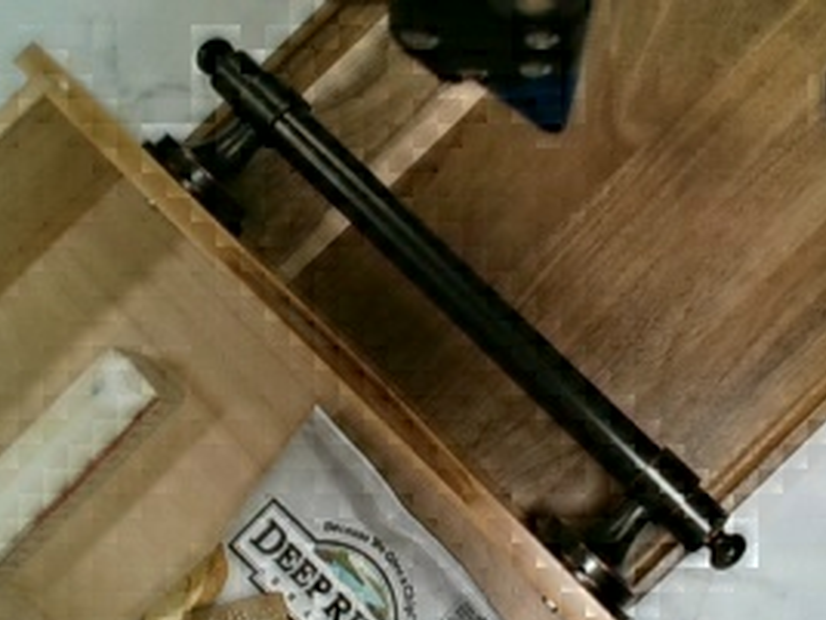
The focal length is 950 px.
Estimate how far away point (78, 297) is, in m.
0.449
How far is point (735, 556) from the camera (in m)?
0.365
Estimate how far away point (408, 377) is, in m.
0.449
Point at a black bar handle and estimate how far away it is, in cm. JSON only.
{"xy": [463, 303], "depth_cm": 37.9}
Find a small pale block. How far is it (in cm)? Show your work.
Pixel: (32, 464)
Opposite edges: (13, 442), (63, 492)
Size in the image = sqrt((63 - 13)^2 + (492 - 442)^2) = 71 px
Physical size ≈ 2.9 cm
Distance from the camera = focal length * physical size / size in the image = 950 * 2.9 / 71 = 38.8 cm
